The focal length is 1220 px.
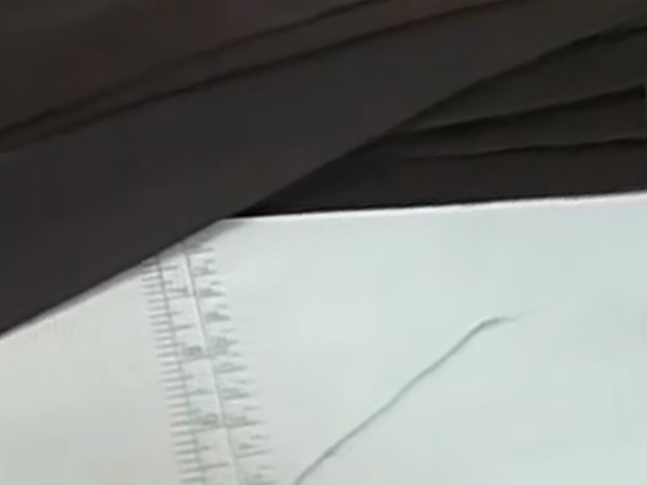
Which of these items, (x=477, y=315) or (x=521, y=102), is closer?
(x=477, y=315)

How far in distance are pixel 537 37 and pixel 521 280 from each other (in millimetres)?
88

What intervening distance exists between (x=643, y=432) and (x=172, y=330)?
0.432 ft

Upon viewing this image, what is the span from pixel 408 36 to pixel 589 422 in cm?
14.2

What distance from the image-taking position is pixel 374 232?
1.244ft

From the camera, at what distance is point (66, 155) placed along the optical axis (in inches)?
14.49

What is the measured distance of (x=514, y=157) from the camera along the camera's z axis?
391mm

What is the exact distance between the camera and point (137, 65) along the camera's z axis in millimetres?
386

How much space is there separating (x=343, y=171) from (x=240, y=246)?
4.0 cm

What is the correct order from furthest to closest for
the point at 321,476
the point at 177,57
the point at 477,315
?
the point at 177,57
the point at 477,315
the point at 321,476

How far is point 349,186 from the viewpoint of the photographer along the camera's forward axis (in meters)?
0.382

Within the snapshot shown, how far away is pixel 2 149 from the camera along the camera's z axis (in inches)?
14.27

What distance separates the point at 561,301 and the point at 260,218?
0.095 meters

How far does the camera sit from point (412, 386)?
1.082ft

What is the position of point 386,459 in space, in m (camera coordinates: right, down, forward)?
(0.016, 0.055, 0.313)

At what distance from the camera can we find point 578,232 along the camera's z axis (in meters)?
0.378

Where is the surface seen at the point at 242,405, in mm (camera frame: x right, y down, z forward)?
(-22, 44, 328)

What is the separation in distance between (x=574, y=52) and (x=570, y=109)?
2.0 centimetres

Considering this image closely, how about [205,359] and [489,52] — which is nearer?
[205,359]

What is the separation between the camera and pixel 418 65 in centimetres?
39.0

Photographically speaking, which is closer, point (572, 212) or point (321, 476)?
point (321, 476)

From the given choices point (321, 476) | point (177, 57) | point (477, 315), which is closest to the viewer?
point (321, 476)

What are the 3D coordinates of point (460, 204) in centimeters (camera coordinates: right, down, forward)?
(4.3, -1.2, 38.6)
